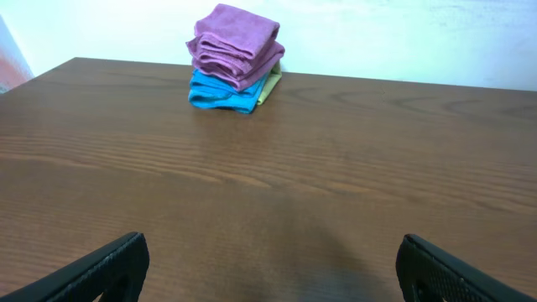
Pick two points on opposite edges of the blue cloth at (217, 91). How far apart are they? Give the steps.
True size ≈ 11.5 cm
Edges: (191, 90), (259, 93)
Apparent size = sqrt((259 - 191)^2 + (93 - 90)^2) = 68 px
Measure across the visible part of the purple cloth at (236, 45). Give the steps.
True size ≈ 14.5 cm
Edges: (195, 25), (273, 64)
Apparent size = sqrt((273 - 195)^2 + (64 - 25)^2) = 87 px
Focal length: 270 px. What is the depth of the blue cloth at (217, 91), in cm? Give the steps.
Distance = focal length * true size / apparent size = 270 * 11.5 / 68 = 45.7 cm
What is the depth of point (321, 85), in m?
0.553
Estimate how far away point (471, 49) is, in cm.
55.0
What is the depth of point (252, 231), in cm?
28.1
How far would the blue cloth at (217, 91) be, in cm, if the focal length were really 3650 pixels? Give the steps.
Distance = focal length * true size / apparent size = 3650 * 11.5 / 68 = 617.3 cm
